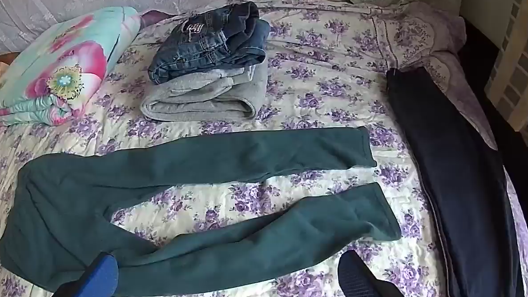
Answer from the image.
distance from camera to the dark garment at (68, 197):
0.437 m
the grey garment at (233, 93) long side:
0.247 m
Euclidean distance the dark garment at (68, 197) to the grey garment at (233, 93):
0.362 m
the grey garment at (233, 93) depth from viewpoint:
0.490 m
